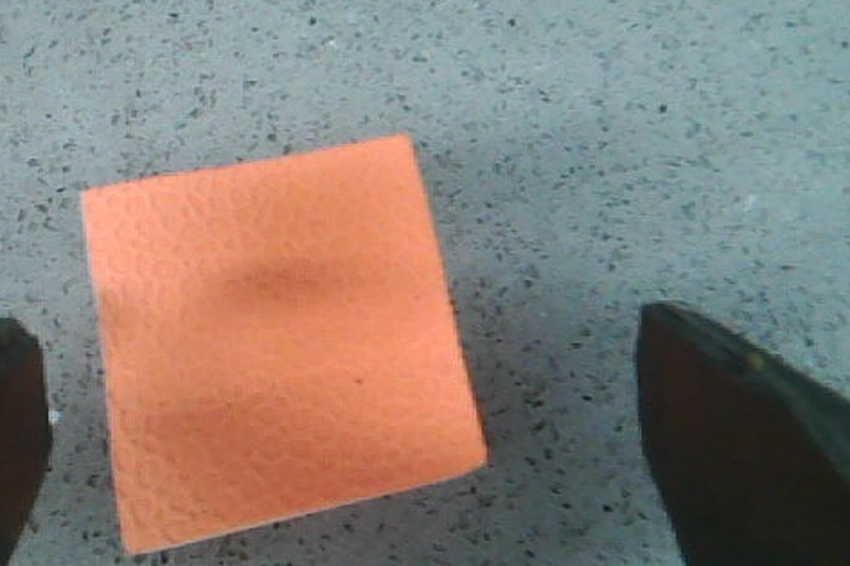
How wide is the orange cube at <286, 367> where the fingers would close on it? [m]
Just about 0.057 m.

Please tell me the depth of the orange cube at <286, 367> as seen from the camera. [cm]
14.1 cm from the camera.

